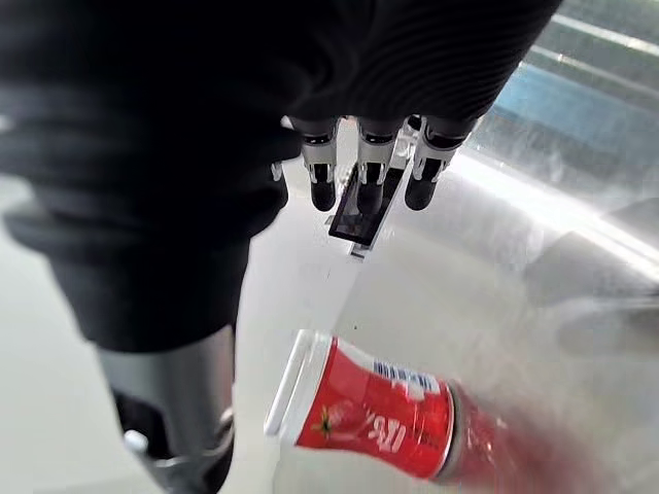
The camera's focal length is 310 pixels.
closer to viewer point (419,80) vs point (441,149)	point (419,80)
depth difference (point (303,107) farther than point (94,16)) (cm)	5.3
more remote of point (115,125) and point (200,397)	point (200,397)
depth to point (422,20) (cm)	6.3
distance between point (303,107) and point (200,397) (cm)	8.1
